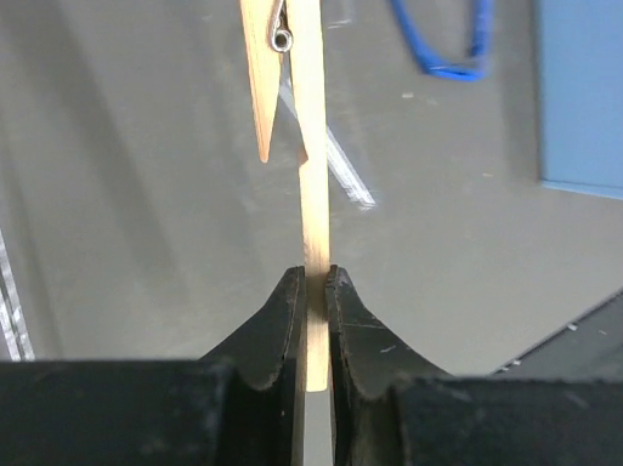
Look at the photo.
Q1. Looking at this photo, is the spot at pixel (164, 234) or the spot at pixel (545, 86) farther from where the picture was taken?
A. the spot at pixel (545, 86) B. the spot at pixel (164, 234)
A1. A

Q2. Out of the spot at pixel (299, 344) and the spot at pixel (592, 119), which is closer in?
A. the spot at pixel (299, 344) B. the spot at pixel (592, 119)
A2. A

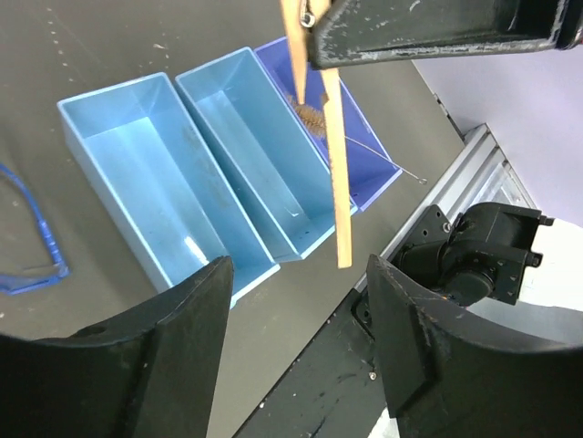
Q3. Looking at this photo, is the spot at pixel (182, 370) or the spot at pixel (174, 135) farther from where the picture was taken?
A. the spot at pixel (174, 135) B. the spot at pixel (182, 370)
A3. A

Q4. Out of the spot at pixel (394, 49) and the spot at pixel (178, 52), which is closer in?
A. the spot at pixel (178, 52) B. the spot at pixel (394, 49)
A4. B

